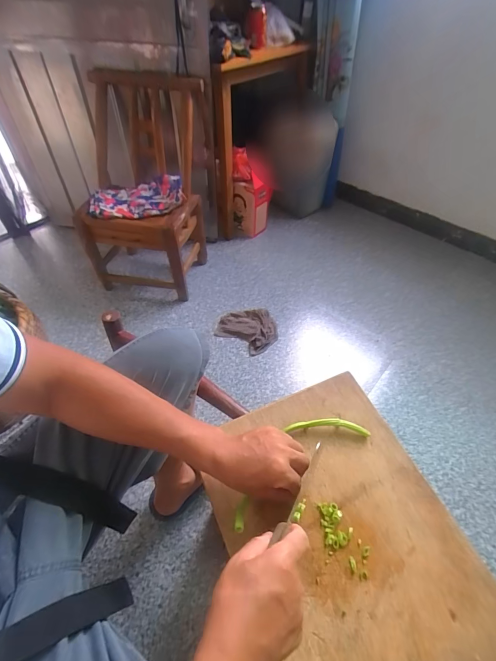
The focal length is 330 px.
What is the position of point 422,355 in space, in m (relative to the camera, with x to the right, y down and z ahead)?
(0.594, 0.084, 1.116)

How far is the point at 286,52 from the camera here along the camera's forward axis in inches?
46.41

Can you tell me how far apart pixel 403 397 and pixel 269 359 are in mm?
430

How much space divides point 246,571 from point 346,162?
168.7cm

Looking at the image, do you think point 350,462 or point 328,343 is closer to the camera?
point 350,462

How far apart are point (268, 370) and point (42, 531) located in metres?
0.762

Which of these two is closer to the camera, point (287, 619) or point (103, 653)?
point (287, 619)

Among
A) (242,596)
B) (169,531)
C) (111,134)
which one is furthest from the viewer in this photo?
(111,134)

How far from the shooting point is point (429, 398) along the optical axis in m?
1.010

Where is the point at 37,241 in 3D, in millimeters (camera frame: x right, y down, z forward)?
(-888, -376, 1378)

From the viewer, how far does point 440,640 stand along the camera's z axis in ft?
1.256

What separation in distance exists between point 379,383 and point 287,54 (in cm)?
121.6

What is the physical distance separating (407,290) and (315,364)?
57.7 cm

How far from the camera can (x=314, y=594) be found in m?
0.398

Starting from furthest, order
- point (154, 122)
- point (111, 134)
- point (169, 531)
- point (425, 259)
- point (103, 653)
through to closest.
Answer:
point (425, 259) → point (111, 134) → point (154, 122) → point (169, 531) → point (103, 653)

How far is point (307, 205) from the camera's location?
1.640m

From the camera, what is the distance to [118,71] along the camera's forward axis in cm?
91.1

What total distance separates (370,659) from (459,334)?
1.093 metres

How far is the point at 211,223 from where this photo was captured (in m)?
1.529

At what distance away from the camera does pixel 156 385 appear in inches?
17.39

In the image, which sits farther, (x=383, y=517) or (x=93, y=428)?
(x=383, y=517)

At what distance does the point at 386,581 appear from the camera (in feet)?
1.346

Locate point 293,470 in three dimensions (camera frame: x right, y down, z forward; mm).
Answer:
(57, 175, 409)
